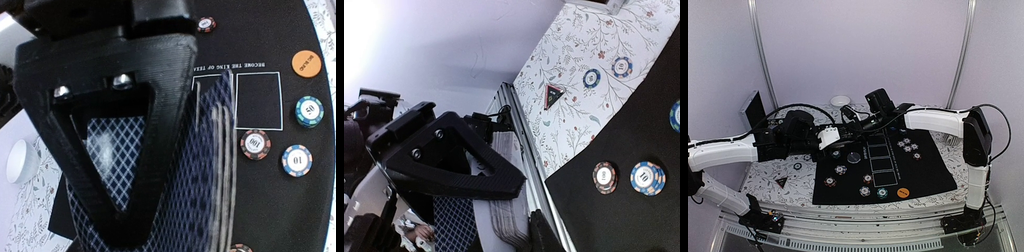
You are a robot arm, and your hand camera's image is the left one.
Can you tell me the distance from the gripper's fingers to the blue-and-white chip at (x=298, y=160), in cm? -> about 22.5 centimeters
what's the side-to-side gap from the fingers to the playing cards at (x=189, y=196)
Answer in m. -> 0.016 meters right
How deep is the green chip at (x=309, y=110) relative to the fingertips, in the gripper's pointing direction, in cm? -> about 13.6 centimeters
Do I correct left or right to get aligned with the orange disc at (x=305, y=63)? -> right
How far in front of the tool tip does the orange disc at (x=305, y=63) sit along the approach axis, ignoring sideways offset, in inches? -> about 7.7 inches
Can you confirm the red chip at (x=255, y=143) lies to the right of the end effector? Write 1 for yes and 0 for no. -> 1
